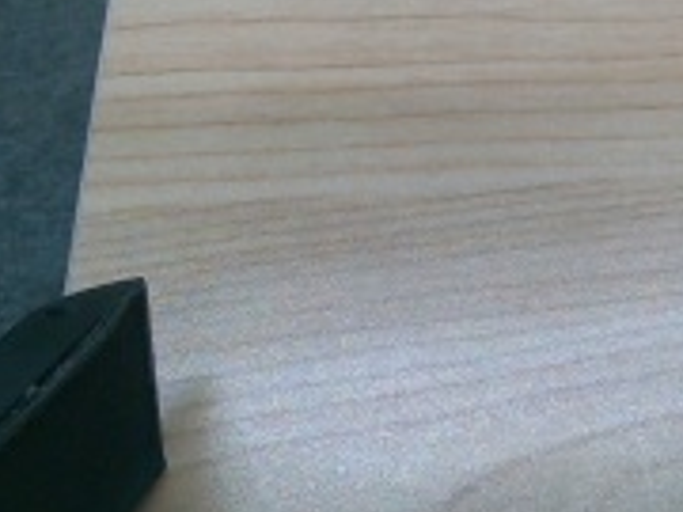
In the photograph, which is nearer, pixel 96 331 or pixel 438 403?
pixel 96 331

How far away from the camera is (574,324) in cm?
10.8

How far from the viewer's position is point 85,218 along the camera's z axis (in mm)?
123

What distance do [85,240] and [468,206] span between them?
5.5cm

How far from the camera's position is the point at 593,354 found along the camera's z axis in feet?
0.346

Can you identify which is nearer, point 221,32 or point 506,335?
point 506,335

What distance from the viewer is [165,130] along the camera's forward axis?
0.130 metres

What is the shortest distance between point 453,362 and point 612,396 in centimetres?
2.1

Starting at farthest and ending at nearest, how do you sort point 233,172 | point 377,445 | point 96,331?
point 233,172 > point 377,445 > point 96,331

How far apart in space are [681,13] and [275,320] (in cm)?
8.5

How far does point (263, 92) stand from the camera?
5.20 inches

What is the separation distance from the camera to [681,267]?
111 mm

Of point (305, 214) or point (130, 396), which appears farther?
point (305, 214)

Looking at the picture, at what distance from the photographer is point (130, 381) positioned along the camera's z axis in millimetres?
85

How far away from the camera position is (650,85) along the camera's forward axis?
126 millimetres

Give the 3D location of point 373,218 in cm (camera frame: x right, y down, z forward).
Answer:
(0.5, -0.5, 11.9)

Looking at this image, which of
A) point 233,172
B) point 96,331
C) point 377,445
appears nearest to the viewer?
point 96,331

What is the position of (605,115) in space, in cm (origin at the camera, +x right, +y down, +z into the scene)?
(4.1, -2.2, 12.4)

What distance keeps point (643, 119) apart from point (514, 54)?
2.3 cm

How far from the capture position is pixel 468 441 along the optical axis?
0.333 ft

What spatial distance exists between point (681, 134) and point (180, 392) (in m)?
0.082

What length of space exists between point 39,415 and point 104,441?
11 millimetres

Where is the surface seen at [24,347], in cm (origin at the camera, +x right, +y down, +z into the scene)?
(-2.9, 0.8, 7.8)
